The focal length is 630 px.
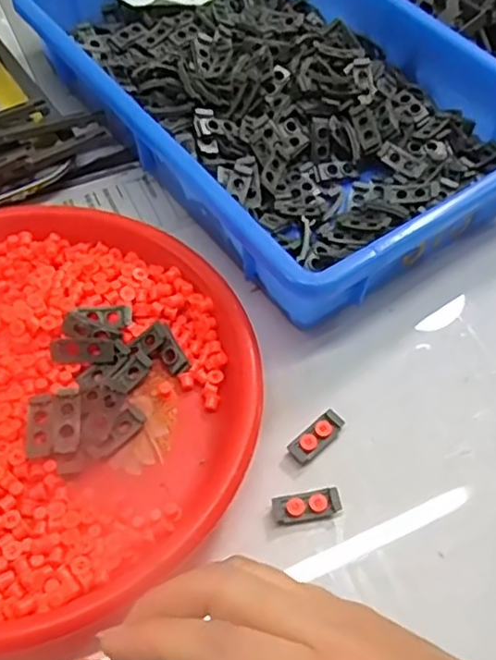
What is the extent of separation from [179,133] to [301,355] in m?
0.185

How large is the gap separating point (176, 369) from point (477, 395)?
0.181 metres

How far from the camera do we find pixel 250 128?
0.465 metres

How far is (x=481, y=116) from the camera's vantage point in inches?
19.02

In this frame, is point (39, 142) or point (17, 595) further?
point (39, 142)

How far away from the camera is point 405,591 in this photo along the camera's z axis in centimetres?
30.6

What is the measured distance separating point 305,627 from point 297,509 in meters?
0.142

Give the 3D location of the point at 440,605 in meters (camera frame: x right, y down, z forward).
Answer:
(0.095, 0.137, 0.304)

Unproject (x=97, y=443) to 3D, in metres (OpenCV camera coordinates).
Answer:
(-0.081, 0.062, 0.340)

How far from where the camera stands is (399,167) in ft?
1.508

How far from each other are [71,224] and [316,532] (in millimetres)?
247

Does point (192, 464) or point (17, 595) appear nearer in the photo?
point (17, 595)

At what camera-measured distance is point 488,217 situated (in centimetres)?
44.3

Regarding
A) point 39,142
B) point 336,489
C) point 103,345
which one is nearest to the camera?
point 336,489

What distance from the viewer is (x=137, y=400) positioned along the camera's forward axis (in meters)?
0.358

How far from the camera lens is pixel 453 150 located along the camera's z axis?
471mm

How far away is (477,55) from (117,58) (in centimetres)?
26.6

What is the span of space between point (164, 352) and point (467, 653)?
8.82 inches

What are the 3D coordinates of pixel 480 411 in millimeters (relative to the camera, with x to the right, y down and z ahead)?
(138, 49, 369)

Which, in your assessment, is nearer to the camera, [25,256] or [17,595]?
[17,595]

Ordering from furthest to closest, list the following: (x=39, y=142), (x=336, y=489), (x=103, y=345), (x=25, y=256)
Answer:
(x=39, y=142) > (x=25, y=256) > (x=103, y=345) > (x=336, y=489)

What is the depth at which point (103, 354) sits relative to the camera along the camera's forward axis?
366 millimetres

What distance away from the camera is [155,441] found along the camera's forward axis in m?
0.348
